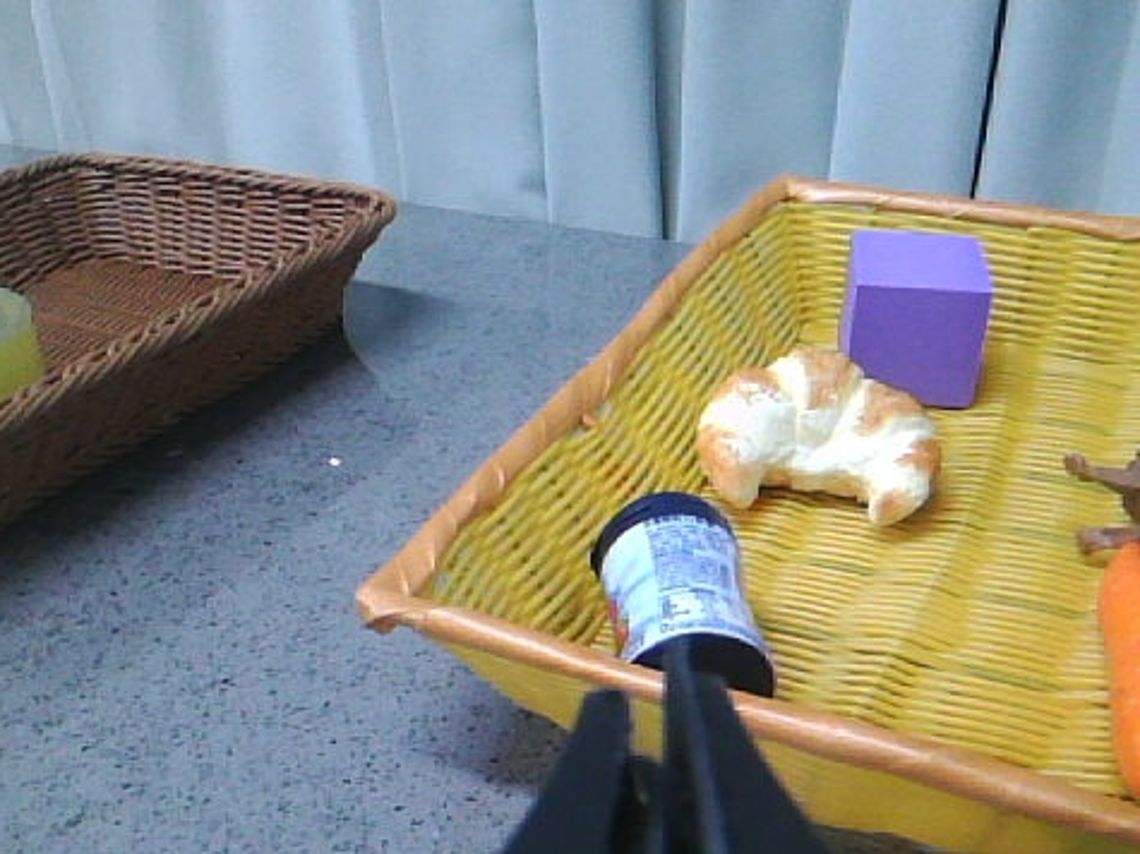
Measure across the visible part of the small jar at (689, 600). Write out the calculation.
Real span ~ 4.0 cm
Opposite edges: (613, 622), (739, 586)
Apparent span = sqrt((739 - 613)**2 + (622 - 586)**2) = 131 px
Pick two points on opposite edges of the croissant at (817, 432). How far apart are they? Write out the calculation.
Real span ~ 9.4 cm
Opposite edges: (702, 418), (940, 447)
Apparent span = sqrt((940 - 702)**2 + (447 - 418)**2) = 240 px
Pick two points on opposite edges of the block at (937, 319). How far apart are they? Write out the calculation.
Real span ~ 6.3 cm
Opposite edges: (846, 307), (988, 326)
Apparent span = sqrt((988 - 846)**2 + (326 - 307)**2) = 143 px
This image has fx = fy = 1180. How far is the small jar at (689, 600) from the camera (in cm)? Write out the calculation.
Depth = focal length * real span / apparent span = 1180 * 4.0 / 131 = 36.0 cm
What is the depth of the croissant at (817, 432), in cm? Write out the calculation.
Depth = focal length * real span / apparent span = 1180 * 9.4 / 240 = 46.2 cm
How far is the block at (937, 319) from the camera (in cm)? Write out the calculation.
Depth = focal length * real span / apparent span = 1180 * 6.3 / 143 = 52.0 cm
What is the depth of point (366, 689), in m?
0.393
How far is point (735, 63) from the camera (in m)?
0.722
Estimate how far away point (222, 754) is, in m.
0.366
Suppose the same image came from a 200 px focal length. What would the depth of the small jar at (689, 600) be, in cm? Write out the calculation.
Depth = focal length * real span / apparent span = 200 * 4.0 / 131 = 6.1 cm
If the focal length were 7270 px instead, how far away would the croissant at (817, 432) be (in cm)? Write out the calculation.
Depth = focal length * real span / apparent span = 7270 * 9.4 / 240 = 284.7 cm
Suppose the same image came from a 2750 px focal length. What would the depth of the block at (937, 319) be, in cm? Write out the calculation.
Depth = focal length * real span / apparent span = 2750 * 6.3 / 143 = 121.2 cm
